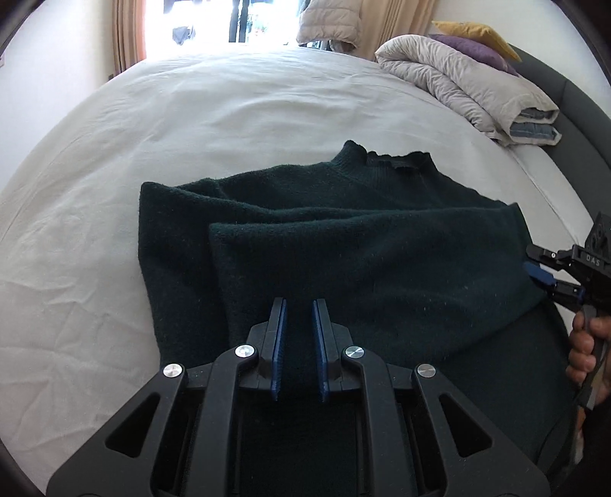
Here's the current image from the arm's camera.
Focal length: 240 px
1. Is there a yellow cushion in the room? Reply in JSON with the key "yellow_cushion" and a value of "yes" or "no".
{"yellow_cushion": "yes"}
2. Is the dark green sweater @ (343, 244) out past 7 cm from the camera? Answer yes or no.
Yes.
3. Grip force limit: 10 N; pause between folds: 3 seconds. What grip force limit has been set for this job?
The grip force limit is 10 N.
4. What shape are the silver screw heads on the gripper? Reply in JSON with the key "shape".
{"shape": "round"}
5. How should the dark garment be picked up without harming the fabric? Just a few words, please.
Pinch a fold gently, don't yank
